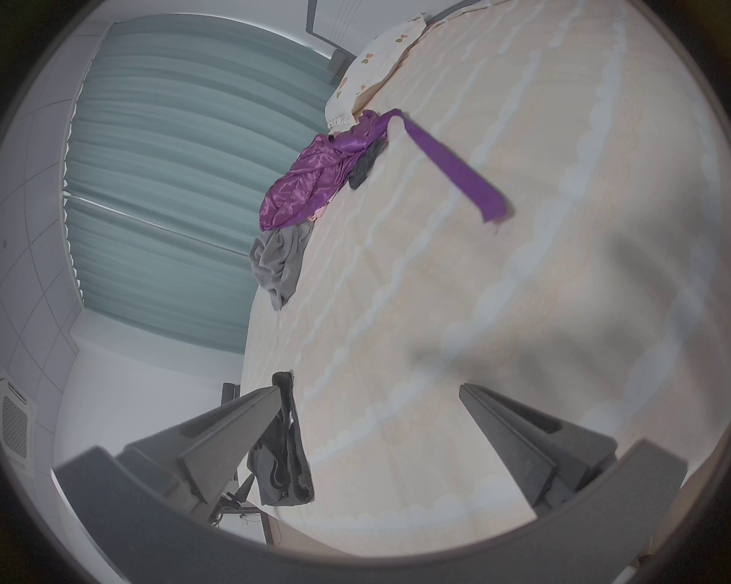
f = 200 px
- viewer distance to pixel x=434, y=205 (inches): 6
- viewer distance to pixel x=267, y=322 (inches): 25
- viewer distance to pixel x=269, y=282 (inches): 16
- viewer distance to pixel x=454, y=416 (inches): 4
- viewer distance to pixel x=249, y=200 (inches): 53
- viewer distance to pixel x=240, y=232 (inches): 58
